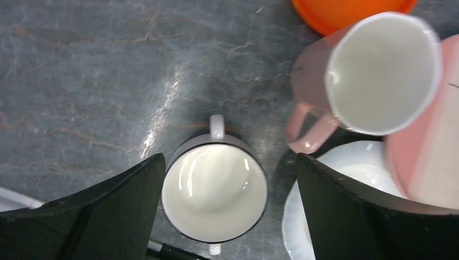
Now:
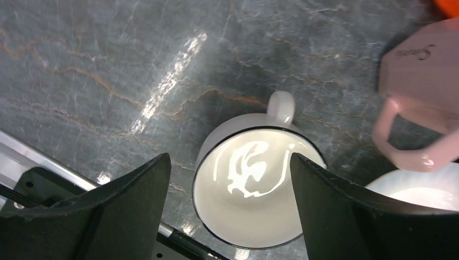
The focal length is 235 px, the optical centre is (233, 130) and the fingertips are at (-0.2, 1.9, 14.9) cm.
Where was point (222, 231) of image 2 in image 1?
[197, 233]
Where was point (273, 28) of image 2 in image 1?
[203, 69]
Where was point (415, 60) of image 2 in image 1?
[299, 74]
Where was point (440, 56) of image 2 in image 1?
[306, 71]
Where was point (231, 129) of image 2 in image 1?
[182, 151]
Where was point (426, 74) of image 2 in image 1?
[304, 84]
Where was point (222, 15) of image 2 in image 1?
[162, 68]
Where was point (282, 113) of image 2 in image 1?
[215, 131]
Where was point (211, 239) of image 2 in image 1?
[196, 246]
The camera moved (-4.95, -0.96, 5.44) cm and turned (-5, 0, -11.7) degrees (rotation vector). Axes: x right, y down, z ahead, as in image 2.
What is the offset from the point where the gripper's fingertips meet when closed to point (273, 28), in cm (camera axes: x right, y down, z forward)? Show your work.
In image 1: (203, 69)
Lens distortion: small
With the camera's turn undone = (203, 69) rotated by (5, 0, 11.7) degrees = (218, 42)
Parallax in x = 218 − 273 = -55 px
Pixels from centre = 218 − 233 = -15 px
Depth = (focal length × move right − pixels from centre × move ahead) / parallax = (235 × (-4.95) − (-15) × 5.44) / (-55) = (-1163.25 − (-81.6)) / (-55) = -1081.65 / (-55) = 19.7 cm
Right of the camera = (x − centre x) × depth / focal length = (273 − 233) × 19.7 / 235 = 3.4 cm
Down from the camera = (y − centre y) × depth / focal length = (28 − 130) × 19.7 / 235 = -8.6 cm
Offset = (right, down, depth) − fingertips = (3.4, -8.6, 19.7) − (-0.2, 1.9, 14.9) = (3.6, -10.5, 4.8) cm
Would closing now pinch that exact spot? no
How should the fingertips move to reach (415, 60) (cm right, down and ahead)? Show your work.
In image 1: (299, 74)
Lens distortion: small
With the camera's turn undone = (299, 74) rotated by (5, 0, 11.7) degrees = (313, 67)
Parallax in x = 313 − 415 = -102 px
Pixels from centre = 313 − 233 = 80 px
Depth = (focal length × move right − pixels from centre × move ahead) / parallax = (235 × (-4.95) − 80 × 5.44) / (-102) = (-1163.25 − 435.2) / (-102) = -1598.45 / (-102) = 15.7 cm
Right of the camera ≈ 12.4 cm
Down from the camera ≈ -4.8 cm
Offset = (right, down, depth) − fingertips = (12.4, -4.8, 15.7) − (-0.2, 1.9, 14.9) = (12.6, -6.7, 0.8) cm
Would closing now pinch that exact spot? no
